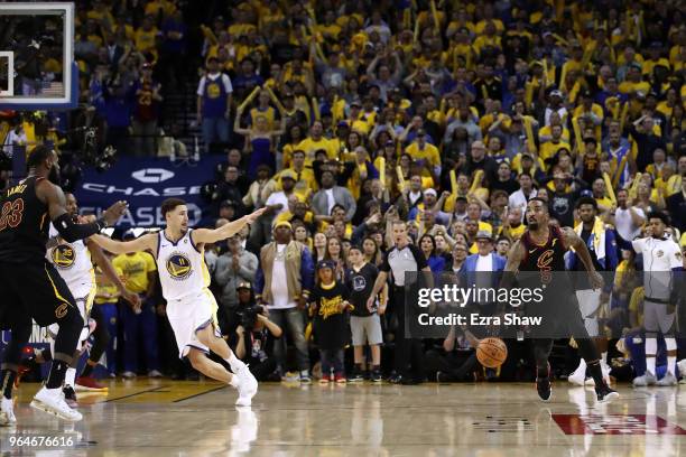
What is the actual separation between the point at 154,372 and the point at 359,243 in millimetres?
3576

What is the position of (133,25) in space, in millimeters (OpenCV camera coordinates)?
(-4481, -4361, 24484)

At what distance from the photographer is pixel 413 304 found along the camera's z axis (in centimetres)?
1575

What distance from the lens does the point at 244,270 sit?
1648 cm

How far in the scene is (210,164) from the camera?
20.3 m

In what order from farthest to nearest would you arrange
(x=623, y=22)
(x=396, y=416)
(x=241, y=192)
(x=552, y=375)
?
(x=623, y=22) → (x=241, y=192) → (x=552, y=375) → (x=396, y=416)

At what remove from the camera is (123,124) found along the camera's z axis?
21.3 metres

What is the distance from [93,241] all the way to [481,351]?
4894mm

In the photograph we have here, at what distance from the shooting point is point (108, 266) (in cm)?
1180

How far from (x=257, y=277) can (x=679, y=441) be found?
8.79m

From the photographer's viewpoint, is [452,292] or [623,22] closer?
[452,292]

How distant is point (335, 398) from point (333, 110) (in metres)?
8.50

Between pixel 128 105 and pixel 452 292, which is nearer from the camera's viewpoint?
pixel 452 292

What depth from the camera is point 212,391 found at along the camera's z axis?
1423 cm

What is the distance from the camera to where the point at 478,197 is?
57.8 feet

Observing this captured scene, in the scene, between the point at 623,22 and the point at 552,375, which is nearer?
the point at 552,375

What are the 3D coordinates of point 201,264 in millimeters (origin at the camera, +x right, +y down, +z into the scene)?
(-1452, 373, 11695)

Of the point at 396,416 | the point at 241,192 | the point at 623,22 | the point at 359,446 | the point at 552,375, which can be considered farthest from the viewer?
the point at 623,22

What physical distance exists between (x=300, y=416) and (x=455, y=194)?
7.82 m

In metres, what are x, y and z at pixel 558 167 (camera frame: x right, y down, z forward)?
(3.37, -0.96, 17.86)

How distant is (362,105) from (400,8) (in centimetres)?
408

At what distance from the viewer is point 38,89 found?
44.0 ft

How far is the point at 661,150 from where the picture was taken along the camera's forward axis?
726 inches
